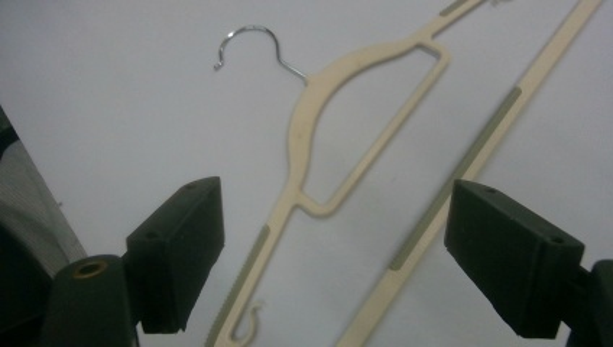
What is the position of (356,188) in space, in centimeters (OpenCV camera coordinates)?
(3.2, 1.0, 20.1)

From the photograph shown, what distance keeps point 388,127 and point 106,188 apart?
19.8cm

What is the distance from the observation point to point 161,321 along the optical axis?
0.069 meters

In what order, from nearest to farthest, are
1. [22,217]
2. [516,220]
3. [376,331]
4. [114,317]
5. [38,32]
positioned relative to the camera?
[114,317] < [516,220] < [376,331] < [38,32] < [22,217]

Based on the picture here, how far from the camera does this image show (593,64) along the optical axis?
0.708 feet

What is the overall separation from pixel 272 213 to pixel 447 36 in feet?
0.599

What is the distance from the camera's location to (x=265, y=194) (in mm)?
205

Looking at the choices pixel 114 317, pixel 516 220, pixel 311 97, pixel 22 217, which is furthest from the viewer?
pixel 22 217

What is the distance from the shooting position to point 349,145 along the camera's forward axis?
0.211m

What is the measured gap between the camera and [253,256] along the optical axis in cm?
19.2

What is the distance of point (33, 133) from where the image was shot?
23.7 centimetres

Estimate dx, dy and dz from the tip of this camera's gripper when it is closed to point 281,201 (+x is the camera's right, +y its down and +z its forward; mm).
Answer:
(-25, 11, 89)

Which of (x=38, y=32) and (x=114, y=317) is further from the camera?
(x=38, y=32)

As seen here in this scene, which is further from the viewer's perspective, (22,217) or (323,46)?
(22,217)

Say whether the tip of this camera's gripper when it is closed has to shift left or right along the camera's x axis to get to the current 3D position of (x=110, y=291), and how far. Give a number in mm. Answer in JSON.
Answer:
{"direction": "left", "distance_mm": 45}

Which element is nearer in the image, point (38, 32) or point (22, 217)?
point (38, 32)

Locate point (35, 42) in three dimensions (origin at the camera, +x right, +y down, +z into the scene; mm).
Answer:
(-231, -112, 267)

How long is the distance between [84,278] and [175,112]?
0.191 metres

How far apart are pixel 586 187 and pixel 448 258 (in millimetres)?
96

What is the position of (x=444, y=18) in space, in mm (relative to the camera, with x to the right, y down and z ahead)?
(105, -118, 237)

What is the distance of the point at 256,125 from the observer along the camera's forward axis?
223mm

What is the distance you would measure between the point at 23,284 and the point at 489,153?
0.362 meters

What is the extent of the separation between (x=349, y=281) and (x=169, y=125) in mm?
165

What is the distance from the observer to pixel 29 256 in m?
0.275

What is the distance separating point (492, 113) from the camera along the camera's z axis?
0.690 ft

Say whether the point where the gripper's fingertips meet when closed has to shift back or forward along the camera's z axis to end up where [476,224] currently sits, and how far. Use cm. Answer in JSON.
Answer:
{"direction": "back", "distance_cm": 2.6}

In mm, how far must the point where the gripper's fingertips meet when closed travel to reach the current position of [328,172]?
94
